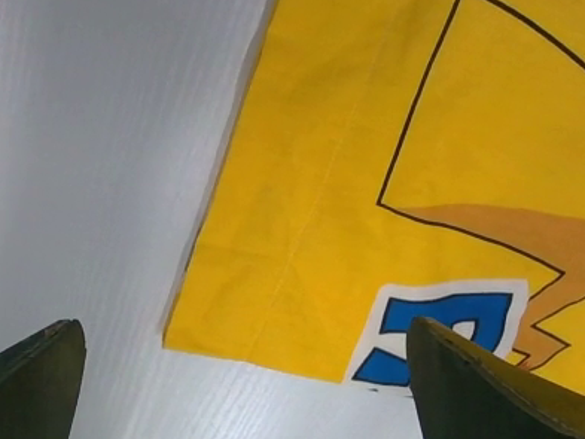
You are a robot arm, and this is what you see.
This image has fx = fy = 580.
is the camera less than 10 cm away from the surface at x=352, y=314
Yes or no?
no
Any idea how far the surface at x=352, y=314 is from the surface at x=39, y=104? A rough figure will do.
17 cm
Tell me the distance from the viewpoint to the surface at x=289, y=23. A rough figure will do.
22 cm
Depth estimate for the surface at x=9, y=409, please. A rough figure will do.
10 cm
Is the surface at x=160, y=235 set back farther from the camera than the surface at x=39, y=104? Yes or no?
yes
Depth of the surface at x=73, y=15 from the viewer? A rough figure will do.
21 cm
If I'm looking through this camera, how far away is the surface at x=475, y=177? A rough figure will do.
26 cm
